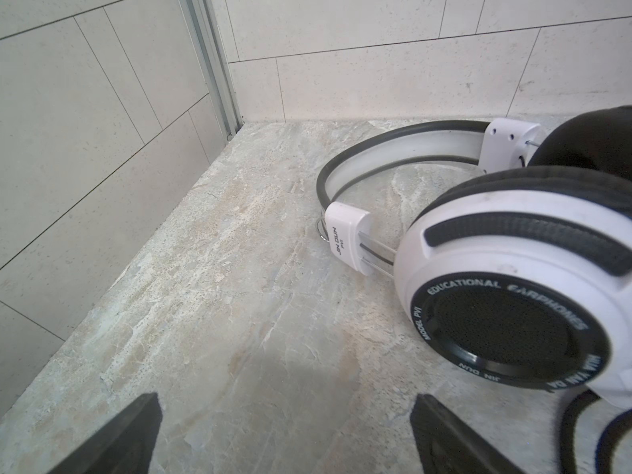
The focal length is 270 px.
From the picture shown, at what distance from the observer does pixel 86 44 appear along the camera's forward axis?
0.25 metres

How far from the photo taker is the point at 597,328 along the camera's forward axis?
99 mm

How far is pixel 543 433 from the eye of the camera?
5.54 inches

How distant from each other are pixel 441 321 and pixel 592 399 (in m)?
0.09

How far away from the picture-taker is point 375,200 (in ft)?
0.89

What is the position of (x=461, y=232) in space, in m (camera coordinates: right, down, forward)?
(0.059, -0.001, 0.119)

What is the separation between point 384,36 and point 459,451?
41.1 cm

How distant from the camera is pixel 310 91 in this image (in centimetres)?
42.2

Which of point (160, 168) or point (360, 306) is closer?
point (360, 306)

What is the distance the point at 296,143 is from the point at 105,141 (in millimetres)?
224

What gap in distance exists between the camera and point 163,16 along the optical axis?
0.34m

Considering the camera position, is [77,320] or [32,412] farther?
[77,320]

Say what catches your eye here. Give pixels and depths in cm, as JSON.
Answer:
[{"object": "white headphones", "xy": [516, 289], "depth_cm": 10.6}]

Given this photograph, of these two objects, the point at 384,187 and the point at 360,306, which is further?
the point at 384,187

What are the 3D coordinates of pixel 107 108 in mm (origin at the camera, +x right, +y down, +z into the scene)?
(-230, -132, 277)

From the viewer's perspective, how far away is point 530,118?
1.182ft

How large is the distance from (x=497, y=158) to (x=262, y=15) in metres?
0.34

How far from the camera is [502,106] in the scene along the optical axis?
1.254ft
